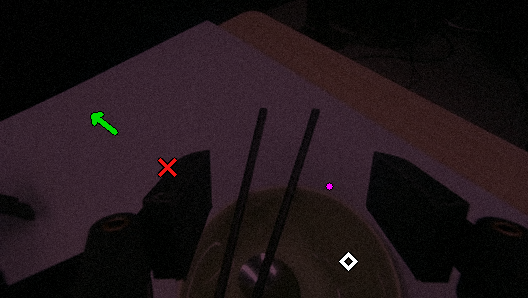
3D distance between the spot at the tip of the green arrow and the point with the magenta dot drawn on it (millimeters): 297
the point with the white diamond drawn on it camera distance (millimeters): 185
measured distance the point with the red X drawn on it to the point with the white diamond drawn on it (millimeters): 195
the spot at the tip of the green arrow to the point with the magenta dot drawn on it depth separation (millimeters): 76
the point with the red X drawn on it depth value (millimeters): 283
